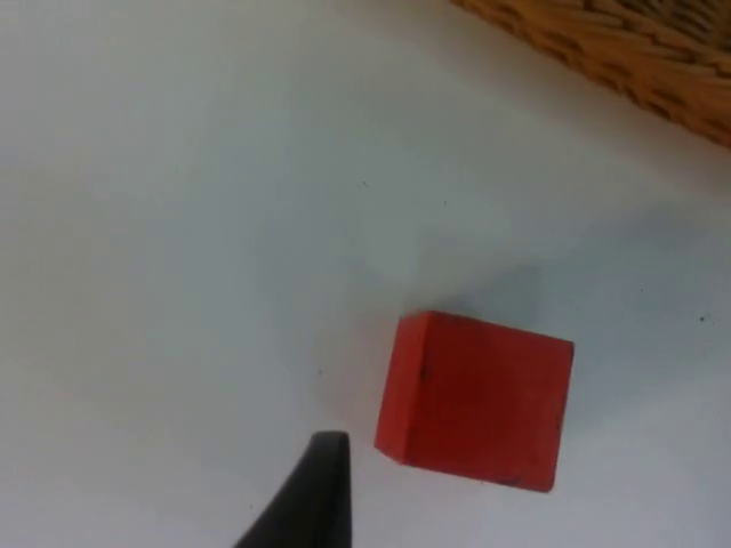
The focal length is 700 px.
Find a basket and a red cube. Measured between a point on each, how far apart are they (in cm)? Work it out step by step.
Basket: at (660, 51), depth ~ 22.8 cm
Red cube: at (473, 405), depth ~ 21.7 cm
Offset in the image plane ~ 12.8 cm
Depth offset = 22.8 - 21.7 = 1.1 cm
Total distance = sqrt(offset in the image plane**2 + depth offset**2) = sqrt(12.8**2 + 1.1**2) = 12.8 cm
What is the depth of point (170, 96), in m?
0.266
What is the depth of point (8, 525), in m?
0.237
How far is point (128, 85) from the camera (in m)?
0.264
